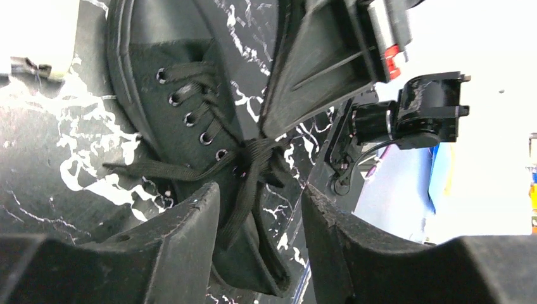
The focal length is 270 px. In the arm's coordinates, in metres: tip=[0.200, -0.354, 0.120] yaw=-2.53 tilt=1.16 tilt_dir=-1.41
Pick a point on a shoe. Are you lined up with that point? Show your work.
Shoe: at (170, 79)
Spot straight below the gripper: (177, 184)
Error right in the picture ≈ -0.027 m
Error up in the picture ≈ 0.068 m
Picture right, in the arm's axes = (cos(yaw), sin(yaw)) = (cos(-2.53), sin(-2.53)) = (-0.819, -0.574)
Picture up, in the arm's axes = (-sin(yaw), cos(yaw)) = (0.574, -0.819)
Move = error right * picture right + error up * picture up = -0.027 * (-0.819, -0.574) + 0.068 * (0.574, -0.819) = (0.061, -0.040) m
New position = tip + move = (0.200, -0.354) + (0.061, -0.040) = (0.261, -0.394) m
Length of the move = sqrt(0.061^2 + (-0.040)^2) = 0.073 m
Lined up (within 0.02 m)? 0.073 >= 0.02, so no
